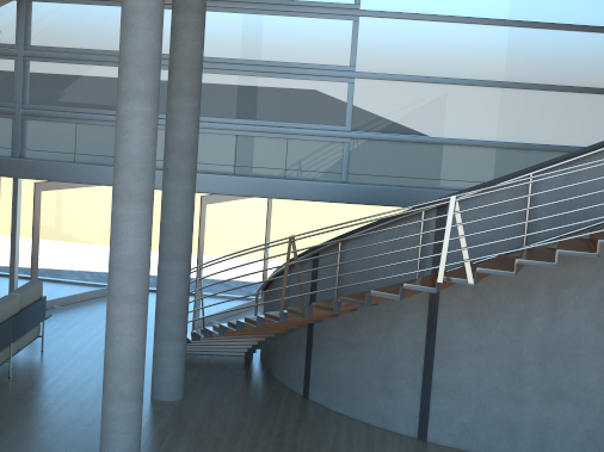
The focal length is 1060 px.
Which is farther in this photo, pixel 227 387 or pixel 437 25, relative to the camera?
pixel 437 25

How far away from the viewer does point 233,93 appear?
613 inches

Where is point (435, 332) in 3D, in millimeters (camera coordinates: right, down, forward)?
(1394, 1114, 11203)

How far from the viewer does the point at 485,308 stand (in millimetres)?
10934

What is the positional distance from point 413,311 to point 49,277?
6.88 meters

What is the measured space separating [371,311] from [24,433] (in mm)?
3891

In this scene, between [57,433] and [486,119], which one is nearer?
[57,433]

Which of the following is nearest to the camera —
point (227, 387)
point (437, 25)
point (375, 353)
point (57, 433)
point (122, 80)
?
point (122, 80)

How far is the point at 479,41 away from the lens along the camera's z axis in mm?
15524

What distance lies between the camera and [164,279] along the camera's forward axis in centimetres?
1189

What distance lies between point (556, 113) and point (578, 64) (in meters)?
0.78

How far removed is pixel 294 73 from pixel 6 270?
22.3ft

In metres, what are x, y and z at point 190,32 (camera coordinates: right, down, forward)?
(-1.22, -2.12, 11.50)

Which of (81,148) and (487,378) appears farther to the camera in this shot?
(81,148)

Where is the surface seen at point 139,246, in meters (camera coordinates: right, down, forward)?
(-1.47, 0.18, 9.50)

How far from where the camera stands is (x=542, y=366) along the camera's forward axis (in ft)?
35.4

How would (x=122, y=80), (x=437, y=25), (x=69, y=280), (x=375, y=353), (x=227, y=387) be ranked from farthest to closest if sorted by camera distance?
(x=69, y=280) → (x=437, y=25) → (x=227, y=387) → (x=375, y=353) → (x=122, y=80)

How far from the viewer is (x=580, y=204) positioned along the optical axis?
10.5 meters

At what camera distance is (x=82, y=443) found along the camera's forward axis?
34.5 ft

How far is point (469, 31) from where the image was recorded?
50.8 ft

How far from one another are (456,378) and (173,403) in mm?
3206

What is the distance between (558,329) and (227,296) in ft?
22.1

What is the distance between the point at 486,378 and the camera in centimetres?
1100
